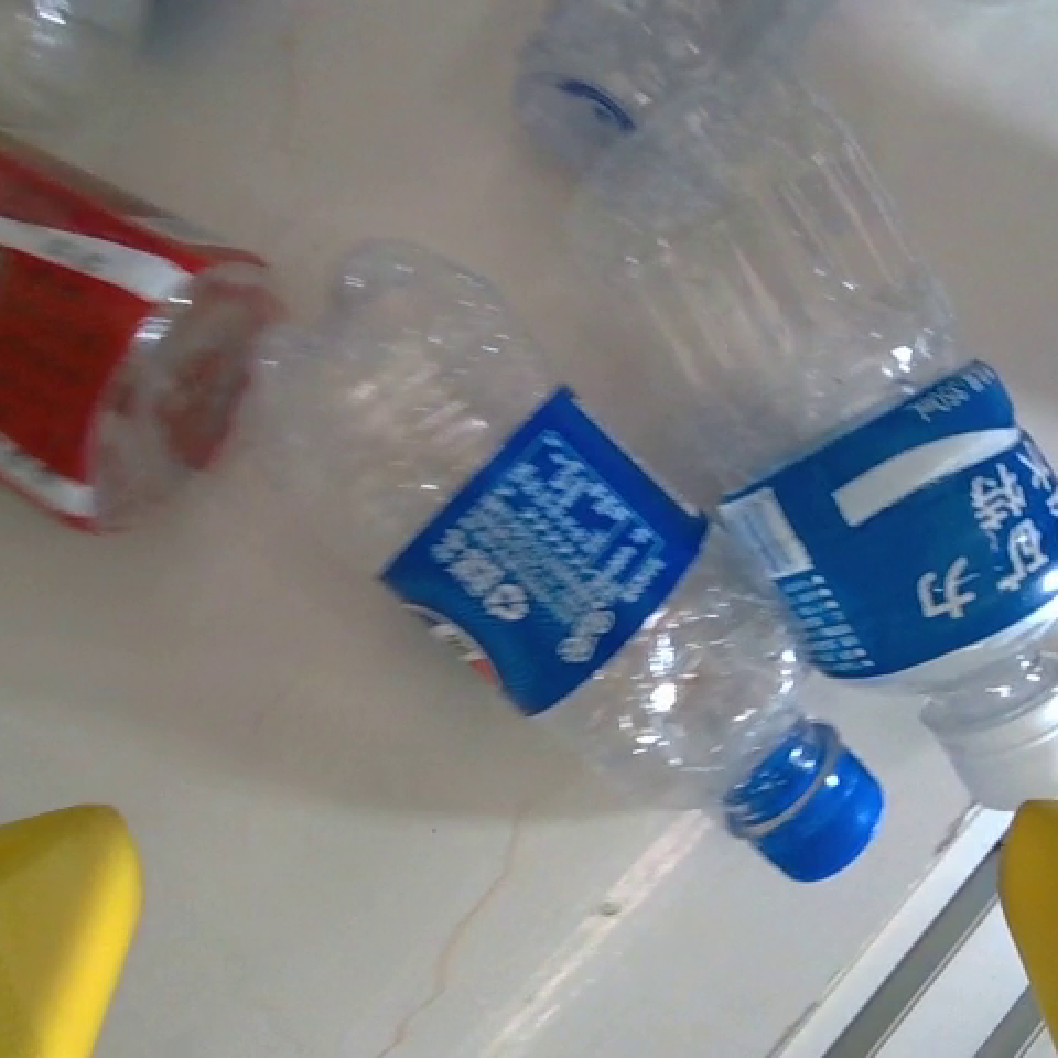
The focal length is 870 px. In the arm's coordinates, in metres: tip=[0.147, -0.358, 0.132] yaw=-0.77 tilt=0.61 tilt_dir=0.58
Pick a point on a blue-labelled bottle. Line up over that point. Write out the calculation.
Blue-labelled bottle: at (466, 483)
Where the gripper would land: (492, 744)
Offset right in the image ≈ -0.009 m
Offset up in the image ≈ 0.051 m
Image right, in the arm's axes = (cos(yaw), sin(yaw)) = (cos(-0.77), sin(-0.77)) = (0.718, -0.696)
Image up, in the arm's axes = (-sin(yaw), cos(yaw)) = (0.696, 0.718)
Move = offset right × image right + offset up × image up = -0.009 × (0.718, -0.696) + 0.051 × (0.696, 0.718) = (0.029, 0.043) m
New position = tip + move = (0.147, -0.358) + (0.029, 0.043) = (0.176, -0.315) m
Distance to move = √(0.029² + 0.043²) = 0.052 m
Lined up to begin with (within 0.02 m)? 0.052 ≥ 0.02, so no
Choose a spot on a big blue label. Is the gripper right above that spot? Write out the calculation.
Big blue label: at (558, 549)
Where the gripper would land: (492, 744)
Offset right in the image ≈ 0.008 m
Offset up in the image ≈ 0.039 m
Image right, in the arm's axes = (cos(yaw), sin(yaw)) = (cos(-0.77), sin(-0.77)) = (0.718, -0.696)
Image up, in the arm's axes = (-sin(yaw), cos(yaw)) = (0.696, 0.718)
Move = offset right × image right + offset up × image up = 0.008 × (0.718, -0.696) + 0.039 × (0.696, 0.718) = (0.033, 0.022) m
New position = tip + move = (0.147, -0.358) + (0.033, 0.022) = (0.180, -0.336) m
Distance to move = √(0.033² + 0.022²) = 0.040 m
Lined up (within 0.02 m)? 0.040 ≥ 0.02, so no
